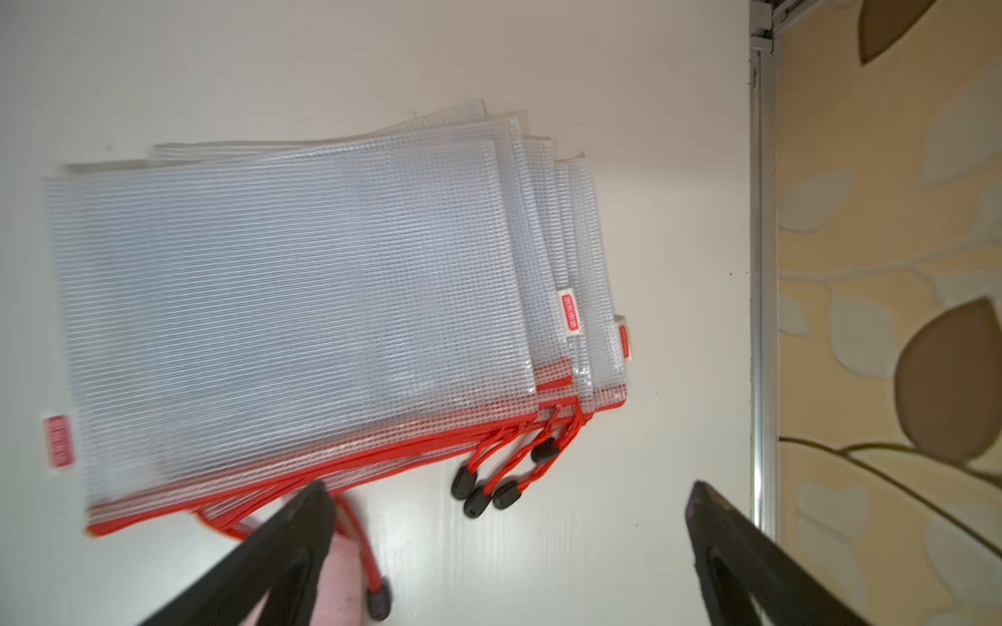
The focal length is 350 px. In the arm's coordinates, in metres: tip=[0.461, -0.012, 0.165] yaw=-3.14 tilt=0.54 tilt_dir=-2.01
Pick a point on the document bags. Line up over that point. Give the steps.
Document bags: pixel (304, 304)
Spot straight below the gripper: (450, 398)
Gap right in the image ≈ -0.090 m
Gap up in the image ≈ 0.056 m
Image right, in the arm's axes = (cos(yaw), sin(yaw)) = (cos(-3.14), sin(-3.14)) = (-1.000, -0.002)
Image up, in the arm's axes = (-sin(yaw), cos(yaw)) = (0.002, -1.000)
Move = gap right × image right + gap up × image up = -0.090 × (-1.000, -0.002) + 0.056 × (0.002, -1.000) = (0.090, -0.056) m
Goal = tip + move = (0.461, -0.012) + (0.090, -0.056) = (0.551, -0.068) m
Distance to move = √(0.090² + (-0.056)²) = 0.106 m
Lined up already (within 0.02 m)? 0.106 ≥ 0.02, so no
